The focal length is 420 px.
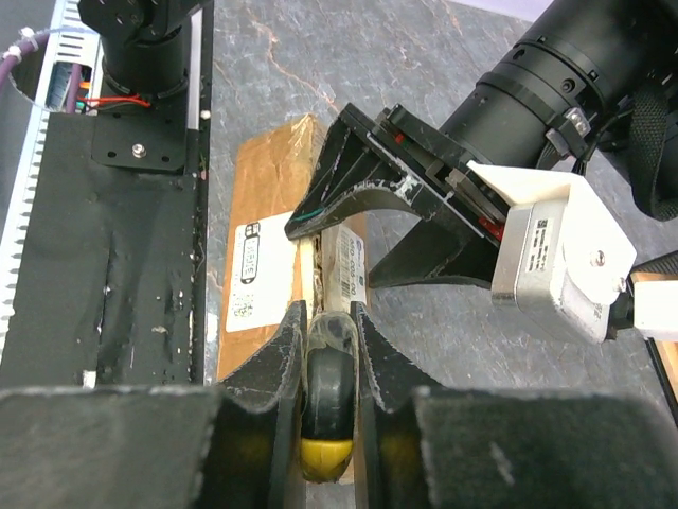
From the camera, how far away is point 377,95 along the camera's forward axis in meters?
0.46

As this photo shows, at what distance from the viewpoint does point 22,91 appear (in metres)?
0.34

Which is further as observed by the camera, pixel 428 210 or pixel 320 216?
pixel 320 216

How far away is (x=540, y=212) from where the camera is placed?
0.14 metres

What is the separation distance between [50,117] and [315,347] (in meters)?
0.35

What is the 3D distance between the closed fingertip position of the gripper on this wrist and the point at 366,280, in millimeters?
151

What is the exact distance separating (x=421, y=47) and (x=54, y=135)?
424 millimetres

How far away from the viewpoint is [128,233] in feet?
1.03

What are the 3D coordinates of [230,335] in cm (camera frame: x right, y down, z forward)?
(-6.5, 4.9, 25.4)

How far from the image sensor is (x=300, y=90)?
0.43m

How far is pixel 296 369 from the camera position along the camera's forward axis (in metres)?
0.09

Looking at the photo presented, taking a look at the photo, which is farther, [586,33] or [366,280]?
[366,280]

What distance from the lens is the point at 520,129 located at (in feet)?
0.61

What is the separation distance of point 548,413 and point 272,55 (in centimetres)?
47.5

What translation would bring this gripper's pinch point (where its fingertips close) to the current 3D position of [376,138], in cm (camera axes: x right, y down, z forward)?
(2.0, -7.6, 4.6)

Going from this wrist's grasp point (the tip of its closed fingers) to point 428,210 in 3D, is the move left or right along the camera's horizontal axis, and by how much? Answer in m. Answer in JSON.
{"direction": "right", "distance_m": 0.038}

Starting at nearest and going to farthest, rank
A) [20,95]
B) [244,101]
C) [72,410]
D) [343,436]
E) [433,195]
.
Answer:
[72,410], [343,436], [433,195], [20,95], [244,101]

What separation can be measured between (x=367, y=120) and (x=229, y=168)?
197mm

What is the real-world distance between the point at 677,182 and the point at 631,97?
46 millimetres

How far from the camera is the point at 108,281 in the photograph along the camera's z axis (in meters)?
0.29

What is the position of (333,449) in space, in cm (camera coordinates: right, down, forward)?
(-0.1, 4.0, 8.5)

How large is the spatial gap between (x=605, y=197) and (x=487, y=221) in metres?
0.43

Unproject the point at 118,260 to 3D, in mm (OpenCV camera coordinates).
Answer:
(-161, 4, 303)

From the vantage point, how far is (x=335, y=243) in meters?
0.27

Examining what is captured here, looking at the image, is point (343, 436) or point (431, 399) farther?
point (343, 436)

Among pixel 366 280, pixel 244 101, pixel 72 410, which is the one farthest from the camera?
pixel 244 101

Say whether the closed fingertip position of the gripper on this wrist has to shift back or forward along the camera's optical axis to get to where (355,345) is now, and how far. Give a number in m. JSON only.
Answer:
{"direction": "back", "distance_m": 0.049}
